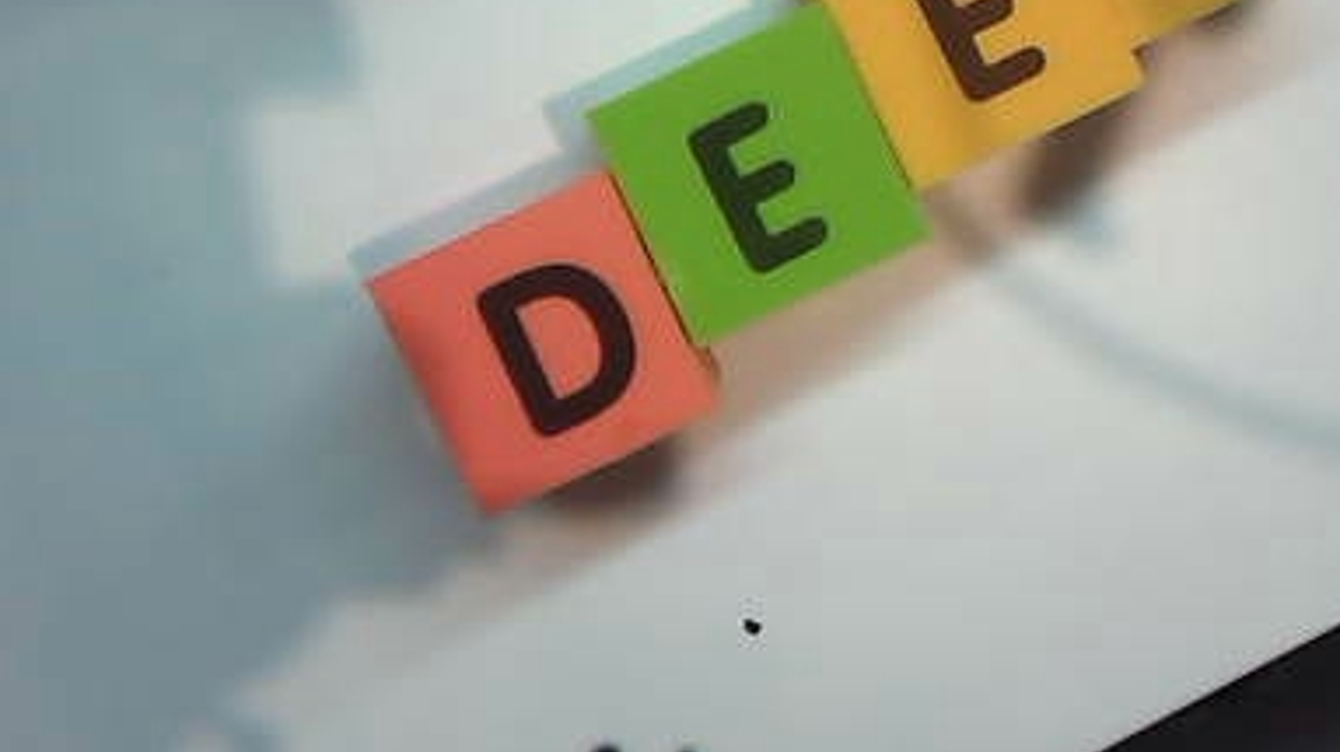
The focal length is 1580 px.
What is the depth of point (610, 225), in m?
0.299
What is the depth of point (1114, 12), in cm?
30.5
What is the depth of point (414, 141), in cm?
34.7
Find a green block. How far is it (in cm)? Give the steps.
Pixel: (753, 159)
Edges: (703, 56), (815, 289)
Apparent size = √((815 − 703)² + (289 − 56)²) = 259 px
Physical size ≈ 4.9 cm
Depth = focal length × physical size ÷ apparent size = 1580 × 4.9 ÷ 259 = 29.9 cm
